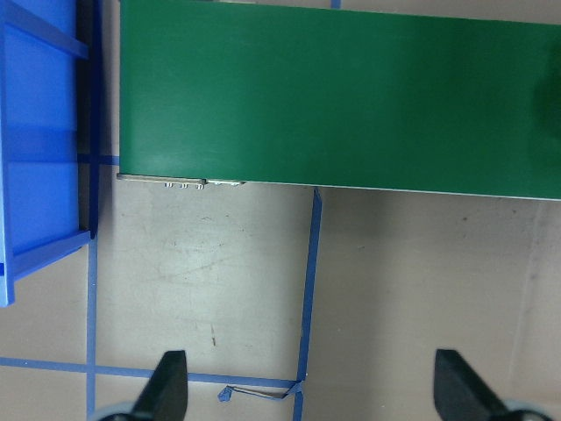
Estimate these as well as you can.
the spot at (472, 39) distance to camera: 347 millimeters
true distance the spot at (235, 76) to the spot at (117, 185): 181 millimeters
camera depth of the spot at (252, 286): 448 millimeters
